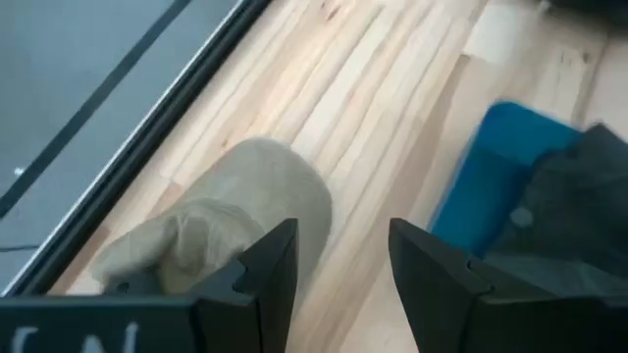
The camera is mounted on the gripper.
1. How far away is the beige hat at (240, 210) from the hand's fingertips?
17.6 cm
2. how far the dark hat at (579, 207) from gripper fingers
24.1 cm
